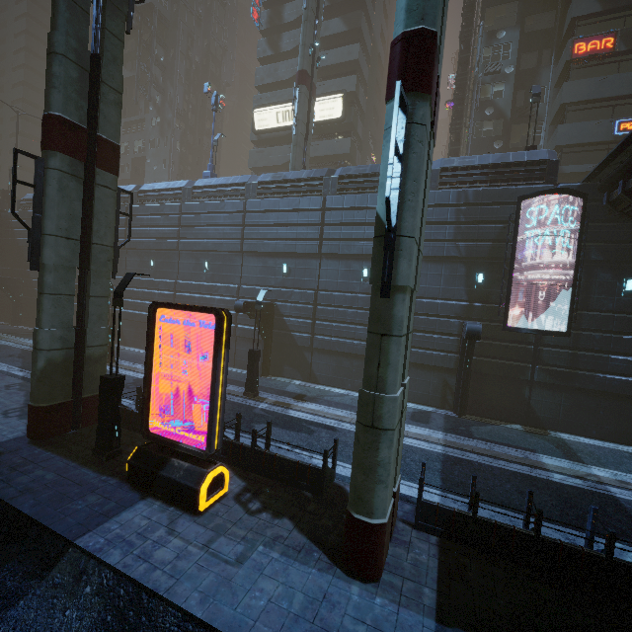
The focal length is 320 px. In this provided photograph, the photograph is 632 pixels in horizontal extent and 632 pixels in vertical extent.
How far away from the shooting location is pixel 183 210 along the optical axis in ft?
79.8

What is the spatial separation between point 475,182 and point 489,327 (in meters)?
7.90

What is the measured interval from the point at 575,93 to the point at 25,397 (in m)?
37.8

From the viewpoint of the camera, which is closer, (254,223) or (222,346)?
(222,346)

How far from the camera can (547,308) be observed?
1572 centimetres

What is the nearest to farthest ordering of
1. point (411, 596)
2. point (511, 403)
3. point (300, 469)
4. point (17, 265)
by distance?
1. point (411, 596)
2. point (300, 469)
3. point (511, 403)
4. point (17, 265)

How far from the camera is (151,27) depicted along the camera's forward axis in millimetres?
41844

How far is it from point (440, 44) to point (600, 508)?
42.5ft

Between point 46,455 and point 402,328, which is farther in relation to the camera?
point 46,455

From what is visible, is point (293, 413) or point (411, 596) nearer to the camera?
point (411, 596)

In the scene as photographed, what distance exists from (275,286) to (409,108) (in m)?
16.8

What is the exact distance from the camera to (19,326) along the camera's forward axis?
32.7m

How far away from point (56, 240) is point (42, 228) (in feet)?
1.58

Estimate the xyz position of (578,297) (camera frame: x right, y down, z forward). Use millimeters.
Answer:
(12309, -858, 14836)

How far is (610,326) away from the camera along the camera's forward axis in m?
14.4

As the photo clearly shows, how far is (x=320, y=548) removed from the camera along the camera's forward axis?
22.3 ft

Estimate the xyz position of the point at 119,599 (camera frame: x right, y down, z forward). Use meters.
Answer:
(-3.49, 5.06, 5.63)

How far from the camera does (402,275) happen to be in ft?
19.0

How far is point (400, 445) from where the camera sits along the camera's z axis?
721 cm

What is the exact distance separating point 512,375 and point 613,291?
5.80m

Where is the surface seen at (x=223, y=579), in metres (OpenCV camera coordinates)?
(-1.71, 4.88, 5.86)

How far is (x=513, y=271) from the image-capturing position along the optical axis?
15523mm

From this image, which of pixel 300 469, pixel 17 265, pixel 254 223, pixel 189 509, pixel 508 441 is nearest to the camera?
pixel 189 509
